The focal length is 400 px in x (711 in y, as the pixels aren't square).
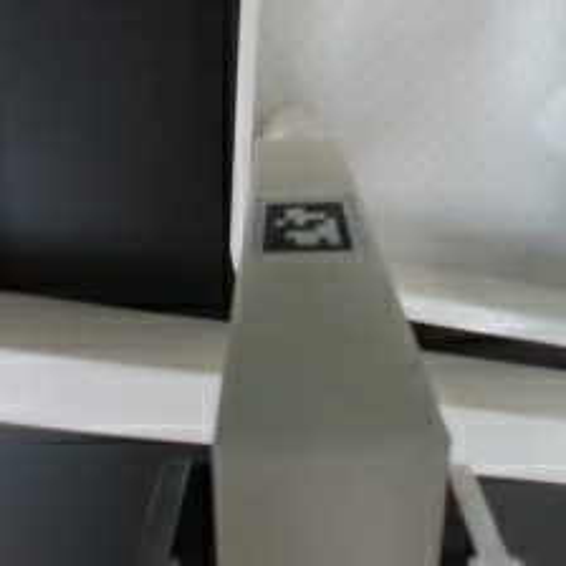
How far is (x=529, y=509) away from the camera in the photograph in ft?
0.775

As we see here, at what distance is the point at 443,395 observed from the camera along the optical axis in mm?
189

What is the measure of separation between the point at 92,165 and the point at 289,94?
0.090m

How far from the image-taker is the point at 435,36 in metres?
0.174

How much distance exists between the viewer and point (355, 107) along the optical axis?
0.179 m

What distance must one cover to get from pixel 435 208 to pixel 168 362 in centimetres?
13.0

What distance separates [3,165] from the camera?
6.93 inches

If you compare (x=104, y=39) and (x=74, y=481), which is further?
(x=74, y=481)

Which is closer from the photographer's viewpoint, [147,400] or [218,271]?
[147,400]

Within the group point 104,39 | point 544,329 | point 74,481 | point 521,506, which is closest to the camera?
point 104,39

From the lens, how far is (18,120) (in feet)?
0.566

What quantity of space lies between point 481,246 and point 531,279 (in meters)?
0.030

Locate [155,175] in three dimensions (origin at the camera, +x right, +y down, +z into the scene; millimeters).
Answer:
(-60, -26, 181)

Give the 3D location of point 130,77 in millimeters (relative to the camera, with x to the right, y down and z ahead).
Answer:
(-67, -49, 172)

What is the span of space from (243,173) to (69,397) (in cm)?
9.1

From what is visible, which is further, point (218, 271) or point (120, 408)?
point (218, 271)

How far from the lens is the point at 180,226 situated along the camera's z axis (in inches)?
7.37

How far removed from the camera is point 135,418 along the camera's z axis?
173 millimetres

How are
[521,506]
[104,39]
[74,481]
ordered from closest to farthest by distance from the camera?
[104,39] < [74,481] < [521,506]

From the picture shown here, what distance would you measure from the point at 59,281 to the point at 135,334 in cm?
4.3

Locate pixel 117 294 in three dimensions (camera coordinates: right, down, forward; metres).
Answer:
(-0.081, 0.004, 0.192)

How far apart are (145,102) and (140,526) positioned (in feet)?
0.432

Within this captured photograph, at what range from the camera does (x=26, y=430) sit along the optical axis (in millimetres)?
205
